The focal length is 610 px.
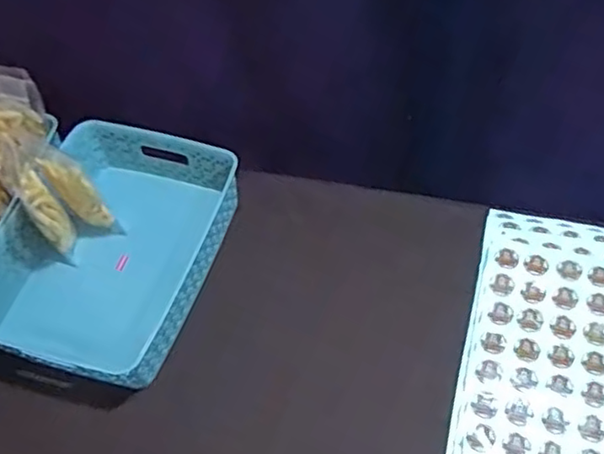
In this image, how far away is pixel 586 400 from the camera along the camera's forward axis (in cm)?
62.9

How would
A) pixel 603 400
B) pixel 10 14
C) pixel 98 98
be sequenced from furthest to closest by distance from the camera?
pixel 98 98 → pixel 10 14 → pixel 603 400

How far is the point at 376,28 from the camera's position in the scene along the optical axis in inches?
31.17

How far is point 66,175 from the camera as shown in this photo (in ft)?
2.379

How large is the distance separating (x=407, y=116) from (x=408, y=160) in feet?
0.192

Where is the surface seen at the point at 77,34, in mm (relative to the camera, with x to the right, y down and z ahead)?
(-262, -225, 789)

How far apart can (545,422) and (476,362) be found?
98 millimetres

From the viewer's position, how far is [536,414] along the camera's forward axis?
24.70 inches

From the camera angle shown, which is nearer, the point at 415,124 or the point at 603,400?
the point at 603,400

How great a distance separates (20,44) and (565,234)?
0.708 m

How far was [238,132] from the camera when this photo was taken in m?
0.869

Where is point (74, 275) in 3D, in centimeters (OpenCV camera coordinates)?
(-27.8, 6.4, 78.3)

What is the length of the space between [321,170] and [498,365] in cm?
37.4

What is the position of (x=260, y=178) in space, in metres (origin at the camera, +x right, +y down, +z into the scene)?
(-0.054, -0.064, 0.884)

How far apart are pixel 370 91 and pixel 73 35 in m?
0.366

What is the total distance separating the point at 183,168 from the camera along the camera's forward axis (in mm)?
858

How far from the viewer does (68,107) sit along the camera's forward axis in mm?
841

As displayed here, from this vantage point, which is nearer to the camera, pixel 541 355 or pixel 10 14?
pixel 541 355

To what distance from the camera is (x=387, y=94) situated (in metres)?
0.823

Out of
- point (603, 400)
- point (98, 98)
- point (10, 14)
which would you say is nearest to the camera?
point (603, 400)

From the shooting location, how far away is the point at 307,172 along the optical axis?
884 mm

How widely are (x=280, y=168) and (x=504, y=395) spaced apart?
1.450ft
